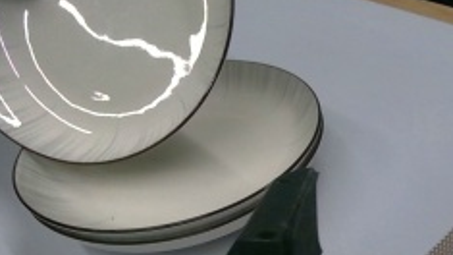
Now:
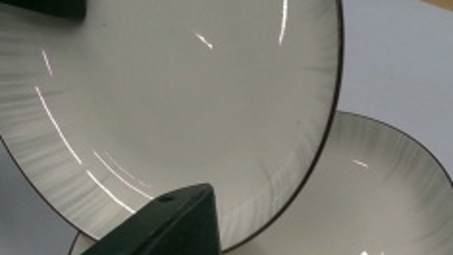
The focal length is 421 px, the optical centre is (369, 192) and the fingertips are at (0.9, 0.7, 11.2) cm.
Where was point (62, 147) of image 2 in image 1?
[18, 85]
